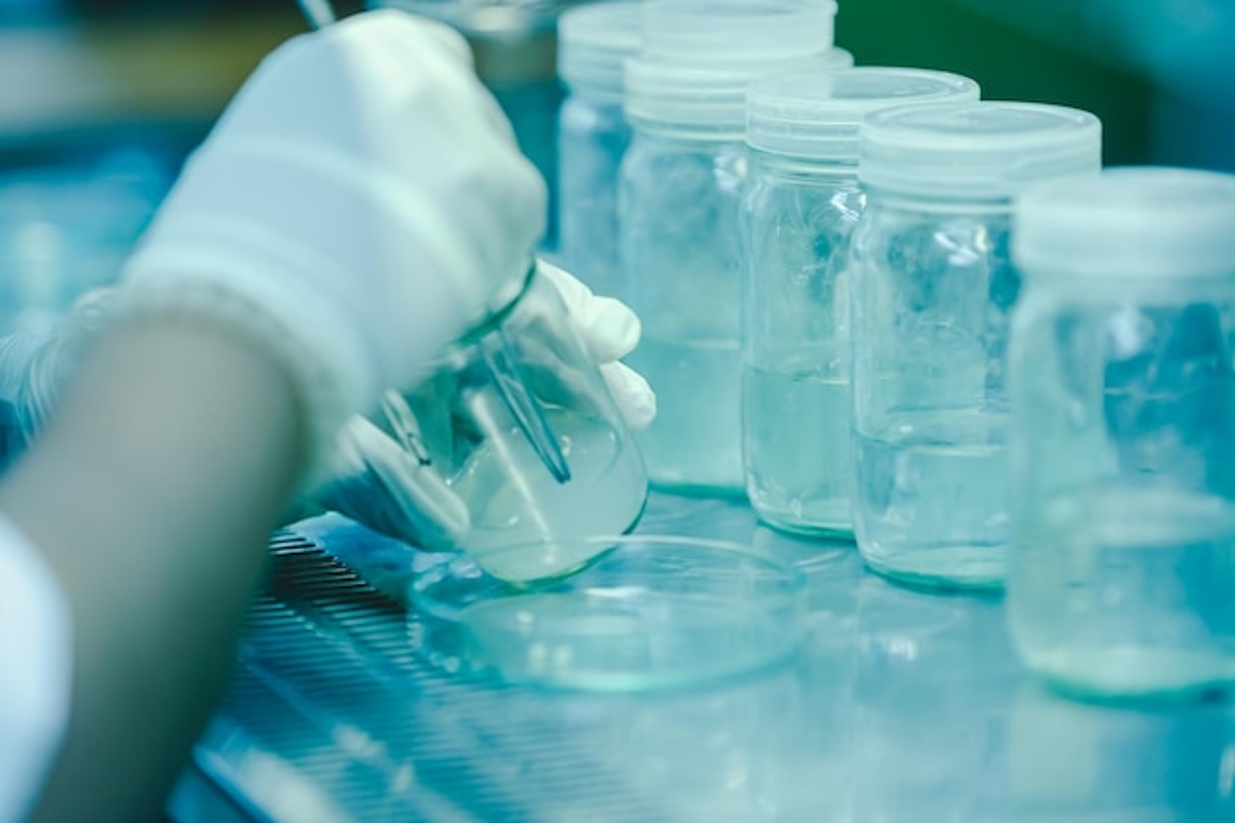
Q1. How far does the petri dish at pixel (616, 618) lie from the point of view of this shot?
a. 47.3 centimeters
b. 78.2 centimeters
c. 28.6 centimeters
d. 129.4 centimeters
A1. b. 78.2 centimeters

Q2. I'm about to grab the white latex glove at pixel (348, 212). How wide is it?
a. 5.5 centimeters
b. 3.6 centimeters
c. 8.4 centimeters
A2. c. 8.4 centimeters

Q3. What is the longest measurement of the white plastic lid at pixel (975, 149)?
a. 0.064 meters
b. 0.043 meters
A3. a. 0.064 meters

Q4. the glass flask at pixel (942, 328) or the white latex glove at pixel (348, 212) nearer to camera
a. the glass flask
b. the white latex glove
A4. b. the white latex glove

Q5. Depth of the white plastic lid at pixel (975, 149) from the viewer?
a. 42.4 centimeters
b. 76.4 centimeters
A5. b. 76.4 centimeters

